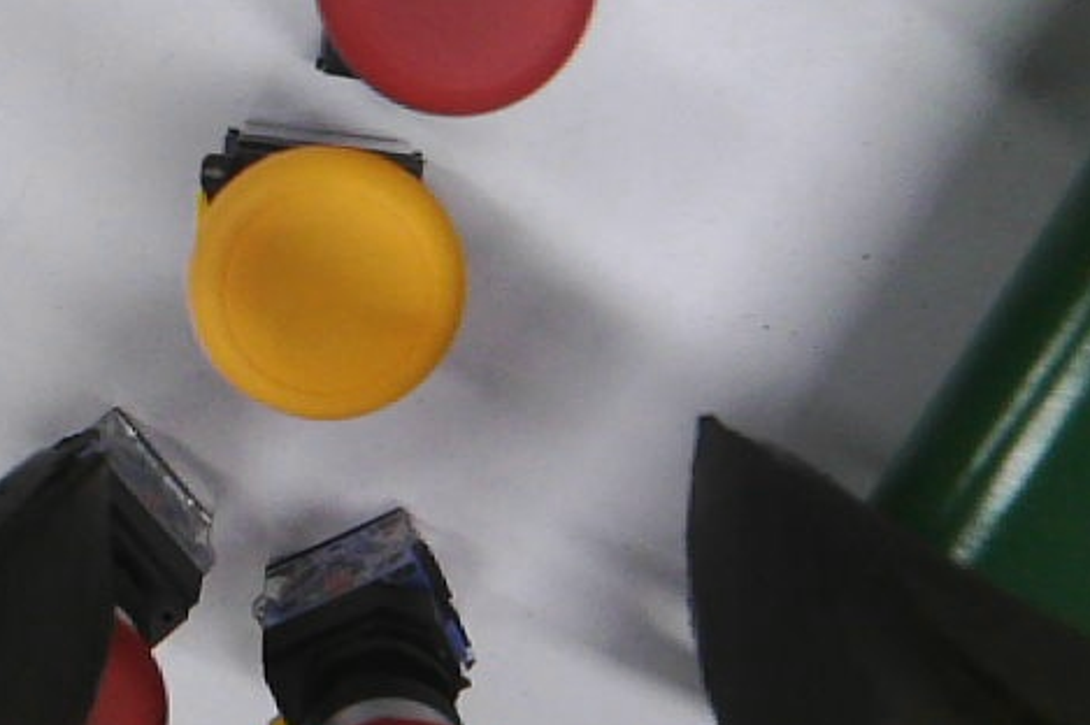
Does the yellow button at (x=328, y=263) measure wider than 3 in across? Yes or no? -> no
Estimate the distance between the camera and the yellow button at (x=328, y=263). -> 6.1 in
